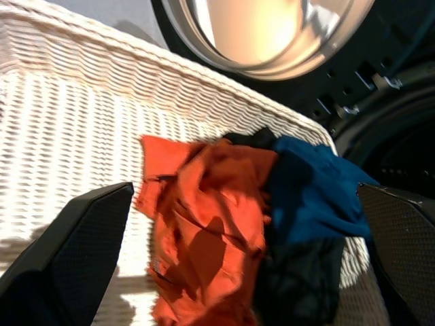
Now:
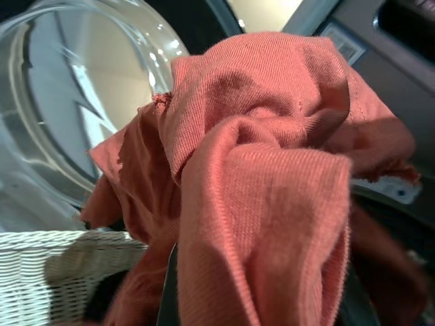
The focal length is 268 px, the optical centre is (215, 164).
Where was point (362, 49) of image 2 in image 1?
out of view
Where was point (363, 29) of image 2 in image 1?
out of view
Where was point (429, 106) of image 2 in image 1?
out of view
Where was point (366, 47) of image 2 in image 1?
out of view
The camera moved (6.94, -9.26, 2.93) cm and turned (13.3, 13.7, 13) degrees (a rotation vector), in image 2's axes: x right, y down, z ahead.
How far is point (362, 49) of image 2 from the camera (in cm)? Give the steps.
Match in image 1: out of view, so can't triangulate
Estimated depth ≈ 26.2 cm
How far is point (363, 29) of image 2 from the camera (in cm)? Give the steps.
Match in image 1: out of view, so can't triangulate
Estimated depth ≈ 26.1 cm
